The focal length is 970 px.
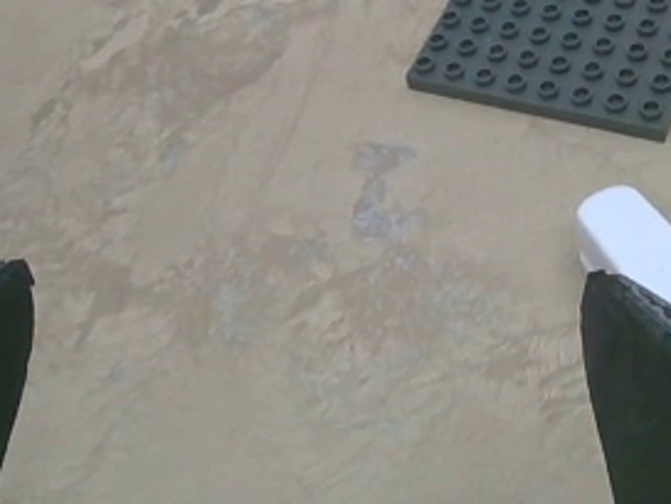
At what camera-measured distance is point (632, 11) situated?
0.451 meters

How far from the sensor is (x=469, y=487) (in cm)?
36.4

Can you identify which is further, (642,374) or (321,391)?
(321,391)

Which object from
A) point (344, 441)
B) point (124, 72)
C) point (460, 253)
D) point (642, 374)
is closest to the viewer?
point (642, 374)

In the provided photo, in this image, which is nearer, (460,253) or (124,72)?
(460,253)

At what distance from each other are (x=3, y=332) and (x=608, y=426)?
0.086 m

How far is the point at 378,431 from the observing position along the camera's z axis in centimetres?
38.6

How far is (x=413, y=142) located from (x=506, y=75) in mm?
55

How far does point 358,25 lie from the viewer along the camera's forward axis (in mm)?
511

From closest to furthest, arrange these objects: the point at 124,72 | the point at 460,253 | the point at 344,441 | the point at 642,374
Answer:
the point at 642,374 → the point at 344,441 → the point at 460,253 → the point at 124,72

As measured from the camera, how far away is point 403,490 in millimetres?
371

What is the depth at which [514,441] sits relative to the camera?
0.369 metres

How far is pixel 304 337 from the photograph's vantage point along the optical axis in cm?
41.8

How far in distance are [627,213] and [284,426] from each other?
0.523ft

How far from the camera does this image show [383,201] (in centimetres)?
44.4

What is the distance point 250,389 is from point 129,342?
0.067 meters

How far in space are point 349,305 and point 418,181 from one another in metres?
0.068

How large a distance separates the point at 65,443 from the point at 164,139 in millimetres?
163

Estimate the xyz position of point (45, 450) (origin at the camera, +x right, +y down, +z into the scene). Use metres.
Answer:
(-0.123, 0.084, 0.424)

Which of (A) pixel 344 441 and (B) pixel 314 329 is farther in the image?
(B) pixel 314 329

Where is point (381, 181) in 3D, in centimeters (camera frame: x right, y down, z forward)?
(2.1, -3.3, 45.1)

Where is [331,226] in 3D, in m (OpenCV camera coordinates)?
(-0.002, -0.013, 0.445)

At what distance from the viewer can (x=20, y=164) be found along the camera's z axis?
1.727 ft
